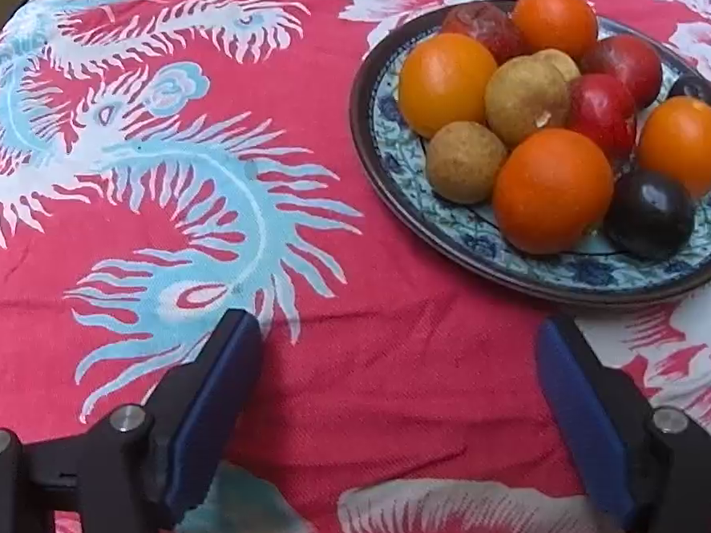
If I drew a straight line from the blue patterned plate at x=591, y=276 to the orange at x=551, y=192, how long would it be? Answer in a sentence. The segment joining the blue patterned plate at x=591, y=276 and the orange at x=551, y=192 has a length of 1.2 inches.
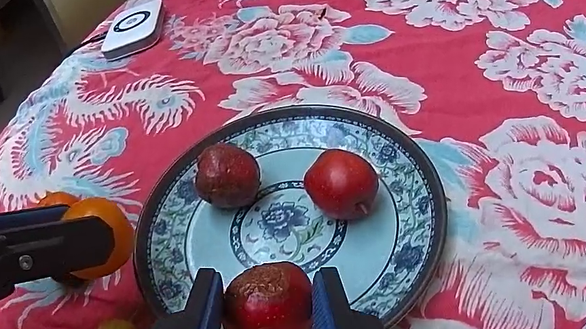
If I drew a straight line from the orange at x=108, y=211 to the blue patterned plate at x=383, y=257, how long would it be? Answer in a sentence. The segment joining the orange at x=108, y=211 and the blue patterned plate at x=383, y=257 has a length of 4.7 inches.
